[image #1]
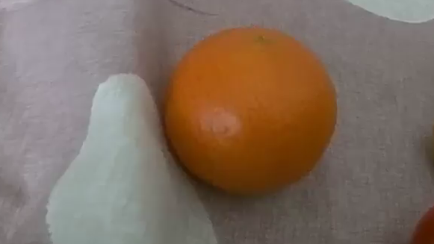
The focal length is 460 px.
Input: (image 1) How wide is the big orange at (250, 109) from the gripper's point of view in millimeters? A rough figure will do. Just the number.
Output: 44
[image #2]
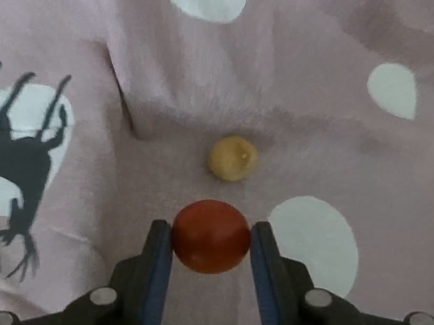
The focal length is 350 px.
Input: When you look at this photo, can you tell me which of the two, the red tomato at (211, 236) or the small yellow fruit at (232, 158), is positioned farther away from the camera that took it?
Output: small yellow fruit
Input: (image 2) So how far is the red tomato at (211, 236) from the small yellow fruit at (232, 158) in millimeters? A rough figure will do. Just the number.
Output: 79
